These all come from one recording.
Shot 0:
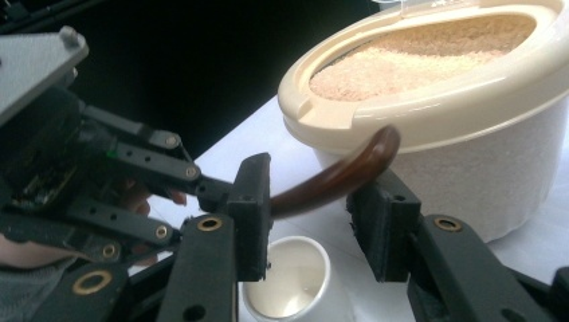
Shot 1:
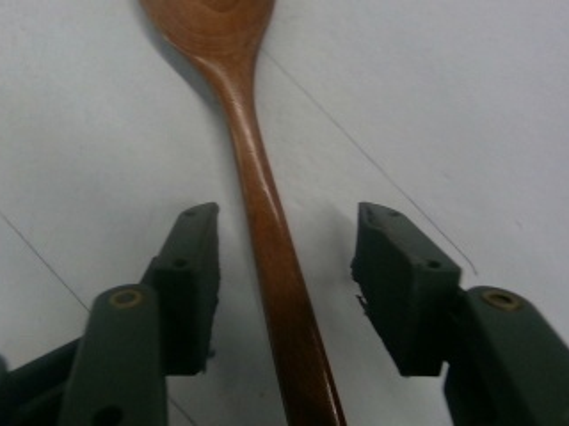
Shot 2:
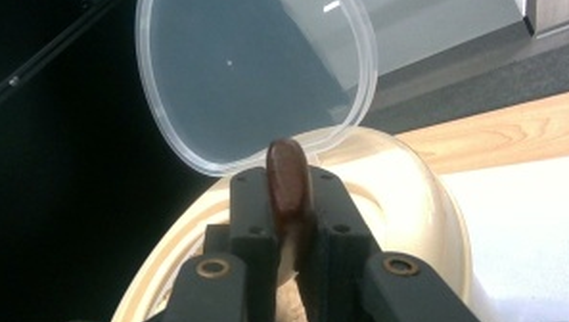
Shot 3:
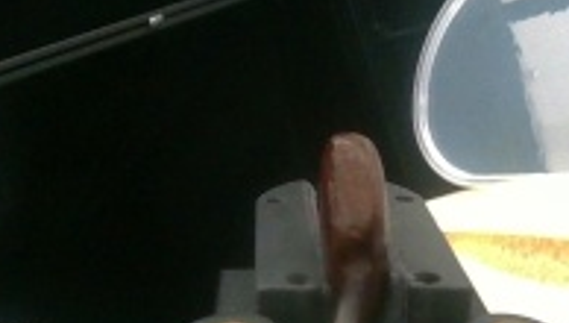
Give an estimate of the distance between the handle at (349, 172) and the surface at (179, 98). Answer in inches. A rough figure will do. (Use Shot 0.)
47 inches
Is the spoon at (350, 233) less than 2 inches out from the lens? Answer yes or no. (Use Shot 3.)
no
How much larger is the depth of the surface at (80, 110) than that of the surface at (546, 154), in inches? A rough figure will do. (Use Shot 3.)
36 inches
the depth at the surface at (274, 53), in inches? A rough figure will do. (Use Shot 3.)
60 inches
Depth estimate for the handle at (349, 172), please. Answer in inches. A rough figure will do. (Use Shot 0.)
3 inches
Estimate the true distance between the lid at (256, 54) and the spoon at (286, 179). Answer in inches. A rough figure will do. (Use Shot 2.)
5 inches
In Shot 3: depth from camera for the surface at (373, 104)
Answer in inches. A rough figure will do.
65 inches
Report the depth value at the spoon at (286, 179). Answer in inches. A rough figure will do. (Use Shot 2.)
4 inches
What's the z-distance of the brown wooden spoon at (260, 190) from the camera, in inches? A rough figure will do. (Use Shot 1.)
4 inches
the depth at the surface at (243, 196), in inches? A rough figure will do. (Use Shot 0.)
3 inches
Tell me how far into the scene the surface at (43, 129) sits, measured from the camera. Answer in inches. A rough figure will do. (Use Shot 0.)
5 inches
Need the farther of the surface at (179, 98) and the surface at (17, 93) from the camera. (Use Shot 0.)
the surface at (179, 98)
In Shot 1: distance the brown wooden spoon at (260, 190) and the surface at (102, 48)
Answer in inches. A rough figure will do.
3 inches
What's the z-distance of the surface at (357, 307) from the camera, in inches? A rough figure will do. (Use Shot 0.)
9 inches
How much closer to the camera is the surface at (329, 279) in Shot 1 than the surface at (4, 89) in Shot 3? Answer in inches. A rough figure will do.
41 inches
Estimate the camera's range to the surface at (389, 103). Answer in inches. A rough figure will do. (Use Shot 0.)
6 inches
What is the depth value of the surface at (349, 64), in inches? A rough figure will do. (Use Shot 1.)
5 inches
